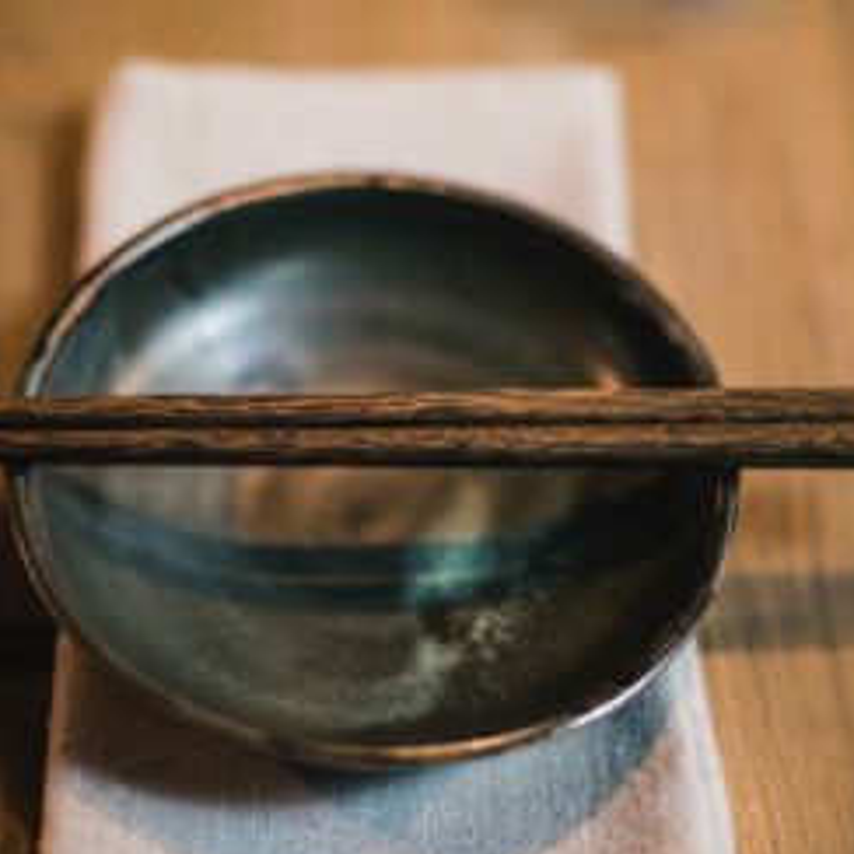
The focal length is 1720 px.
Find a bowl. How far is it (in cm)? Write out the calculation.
Pixel: (369, 547)
Edges: (19, 386), (719, 568)
Size in the image = √((719 - 19)² + (568 - 386)²) = 723 px
Physical size ≈ 12.3 cm
Distance = focal length · physical size / size in the image = 1720 · 12.3 / 723 = 29.3 cm
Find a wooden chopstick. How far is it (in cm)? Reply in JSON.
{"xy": [369, 446], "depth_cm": 27.0}
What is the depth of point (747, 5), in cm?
39.3
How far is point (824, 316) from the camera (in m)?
0.341
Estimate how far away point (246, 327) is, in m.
0.316
